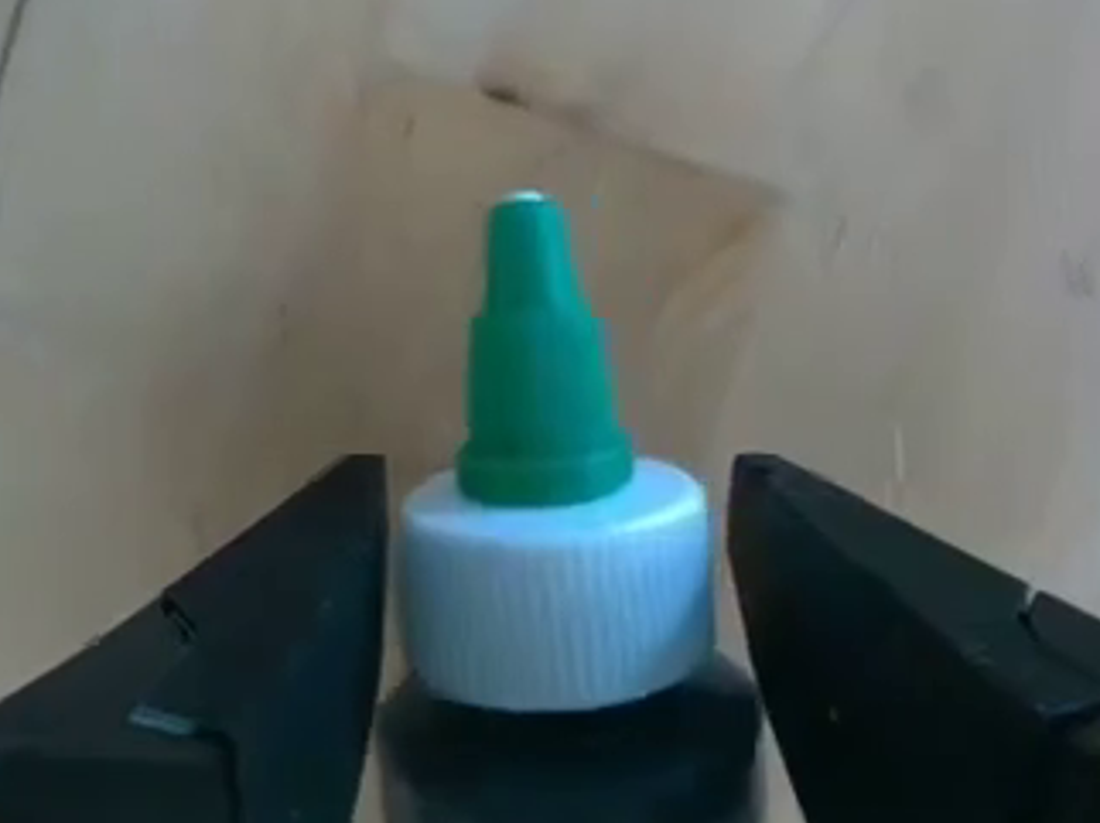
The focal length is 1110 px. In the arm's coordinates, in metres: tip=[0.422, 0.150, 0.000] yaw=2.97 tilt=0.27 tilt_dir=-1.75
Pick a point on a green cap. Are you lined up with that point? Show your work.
Green cap: at (544, 455)
Going straight down, the gripper lands at: (585, 518)
Gap right in the image ≈ -0.006 m
Gap up in the image ≈ 0.010 m
Image right, in the arm's axes = (cos(yaw), sin(yaw)) = (cos(2.97), sin(2.97)) = (-0.985, 0.171)
Image up, in the arm's axes = (-sin(yaw), cos(yaw)) = (-0.171, -0.985)
Move = gap right · image right + gap up · image up = -0.006 · (-0.985, 0.171) + 0.010 · (-0.171, -0.985) = (0.004, -0.011) m
Goal = tip + move = (0.422, 0.150) + (0.004, -0.011) = (0.426, 0.139) m
Distance to move = √(0.004² + (-0.011)²) = 0.012 m
Lined up (within 0.02 m)? 0.012 < 0.02, so yes
